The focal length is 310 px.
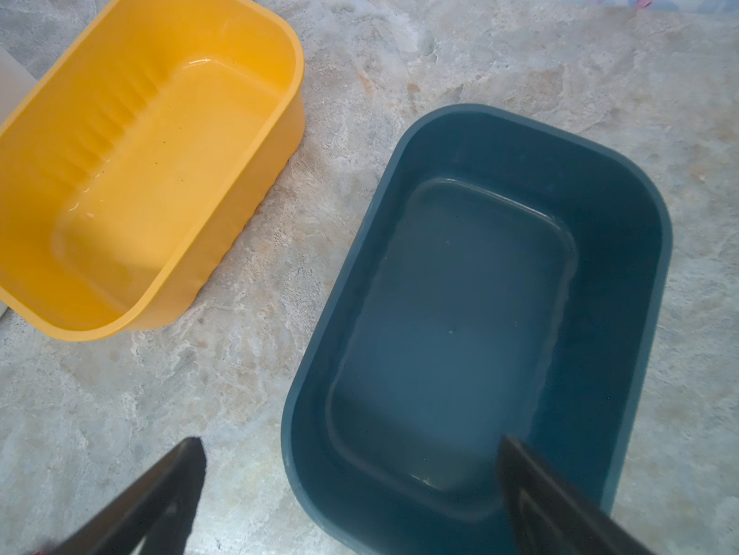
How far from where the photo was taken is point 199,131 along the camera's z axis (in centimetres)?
26.5

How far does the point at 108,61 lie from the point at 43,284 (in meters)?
0.17

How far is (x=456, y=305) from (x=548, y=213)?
98mm

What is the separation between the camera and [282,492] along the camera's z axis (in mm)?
214

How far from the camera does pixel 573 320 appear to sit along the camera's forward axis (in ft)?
0.75

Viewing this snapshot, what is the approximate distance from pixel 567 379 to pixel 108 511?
0.779ft

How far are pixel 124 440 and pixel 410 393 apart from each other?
0.21 metres

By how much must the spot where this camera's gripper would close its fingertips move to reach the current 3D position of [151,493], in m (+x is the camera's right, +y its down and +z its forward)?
(-0.043, -0.004, -0.026)

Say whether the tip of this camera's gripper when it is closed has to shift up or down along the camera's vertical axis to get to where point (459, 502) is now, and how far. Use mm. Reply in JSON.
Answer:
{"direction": "down", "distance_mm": 90}

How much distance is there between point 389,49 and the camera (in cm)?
28.9

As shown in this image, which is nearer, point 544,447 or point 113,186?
point 544,447

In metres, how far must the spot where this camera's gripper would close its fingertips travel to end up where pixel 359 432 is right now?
0.13

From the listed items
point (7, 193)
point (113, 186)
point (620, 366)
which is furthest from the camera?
point (113, 186)

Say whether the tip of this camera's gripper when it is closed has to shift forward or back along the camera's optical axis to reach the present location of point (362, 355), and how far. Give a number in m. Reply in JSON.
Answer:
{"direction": "forward", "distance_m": 0.135}

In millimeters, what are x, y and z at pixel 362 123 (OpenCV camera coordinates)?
(-8, -126, 272)

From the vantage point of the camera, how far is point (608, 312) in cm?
20.2

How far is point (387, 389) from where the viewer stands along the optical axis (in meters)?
0.23

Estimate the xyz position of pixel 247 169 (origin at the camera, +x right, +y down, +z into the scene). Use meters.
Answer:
(-0.079, -0.064, 0.194)

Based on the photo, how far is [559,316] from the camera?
0.24 meters

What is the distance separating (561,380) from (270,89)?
314 millimetres

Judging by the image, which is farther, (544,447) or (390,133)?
(390,133)

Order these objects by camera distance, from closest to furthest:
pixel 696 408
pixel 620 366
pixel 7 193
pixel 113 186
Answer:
pixel 620 366 < pixel 7 193 < pixel 696 408 < pixel 113 186

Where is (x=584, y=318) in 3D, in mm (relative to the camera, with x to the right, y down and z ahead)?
(145, 26, 220)

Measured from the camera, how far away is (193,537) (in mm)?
207

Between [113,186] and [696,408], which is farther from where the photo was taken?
[113,186]

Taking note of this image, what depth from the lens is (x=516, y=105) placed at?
277 millimetres

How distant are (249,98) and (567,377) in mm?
323
